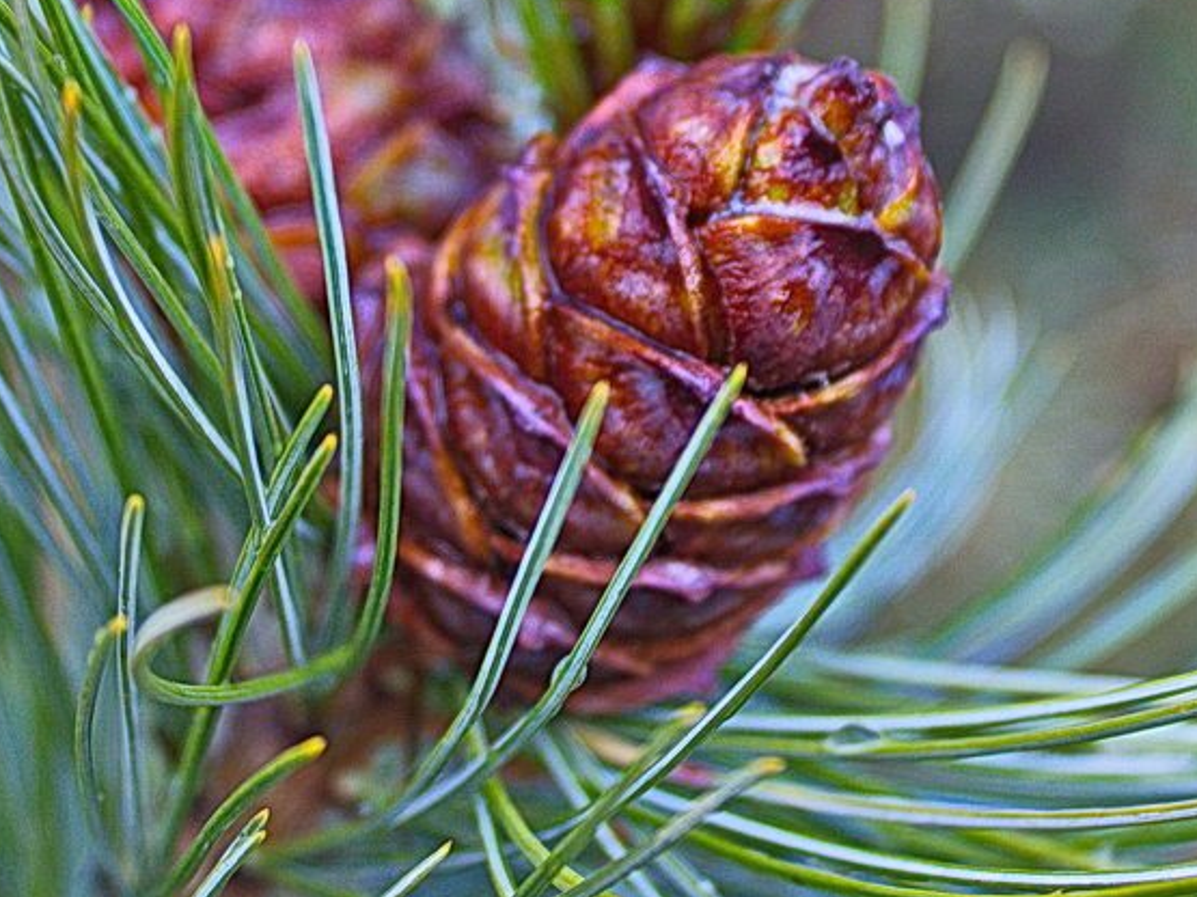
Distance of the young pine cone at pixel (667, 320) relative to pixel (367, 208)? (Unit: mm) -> 35 mm
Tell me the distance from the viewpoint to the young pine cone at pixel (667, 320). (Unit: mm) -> 191 mm
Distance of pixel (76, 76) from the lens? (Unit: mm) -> 186 mm
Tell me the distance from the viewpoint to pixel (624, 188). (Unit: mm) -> 195 mm
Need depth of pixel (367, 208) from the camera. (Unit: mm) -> 216 mm
